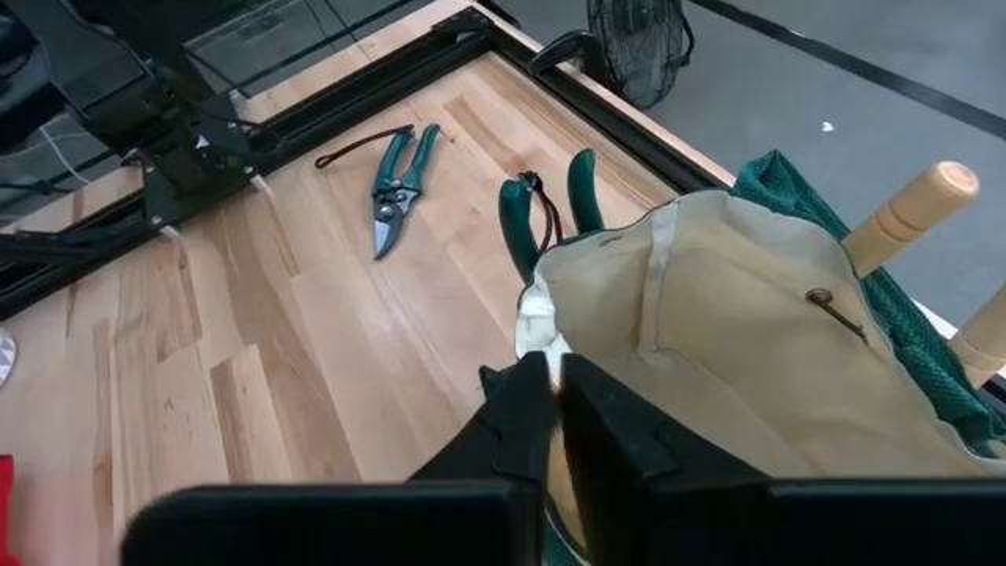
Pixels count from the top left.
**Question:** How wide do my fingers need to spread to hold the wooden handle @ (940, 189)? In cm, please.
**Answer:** 1.7 cm

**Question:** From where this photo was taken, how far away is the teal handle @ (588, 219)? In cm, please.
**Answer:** 22.7 cm

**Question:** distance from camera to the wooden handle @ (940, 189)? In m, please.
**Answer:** 0.171 m

